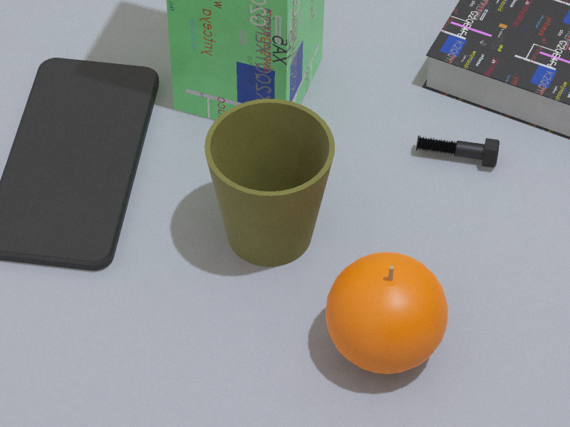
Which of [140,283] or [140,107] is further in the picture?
[140,107]

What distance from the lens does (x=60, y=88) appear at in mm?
916

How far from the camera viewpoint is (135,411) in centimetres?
77.8

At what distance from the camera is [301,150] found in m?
0.832

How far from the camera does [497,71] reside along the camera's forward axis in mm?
900

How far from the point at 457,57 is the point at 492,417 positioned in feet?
0.797

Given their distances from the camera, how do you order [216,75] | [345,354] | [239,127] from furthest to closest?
[216,75] → [239,127] → [345,354]

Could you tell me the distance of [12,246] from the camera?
0.837 meters

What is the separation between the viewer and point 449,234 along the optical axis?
33.70 inches

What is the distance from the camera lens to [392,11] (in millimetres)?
976

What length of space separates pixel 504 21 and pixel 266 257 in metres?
0.231

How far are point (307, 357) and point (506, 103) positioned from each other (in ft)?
0.728

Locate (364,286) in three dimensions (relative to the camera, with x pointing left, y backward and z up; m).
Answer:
(-0.041, -0.759, -0.038)

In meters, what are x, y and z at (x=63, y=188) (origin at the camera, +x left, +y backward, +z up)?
(0.131, -0.865, 0.015)

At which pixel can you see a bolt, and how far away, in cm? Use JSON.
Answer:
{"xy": [464, 149], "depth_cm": 88.3}

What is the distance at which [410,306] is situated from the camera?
2.473ft

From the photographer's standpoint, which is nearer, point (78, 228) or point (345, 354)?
point (345, 354)

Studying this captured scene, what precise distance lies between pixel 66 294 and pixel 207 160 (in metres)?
0.116
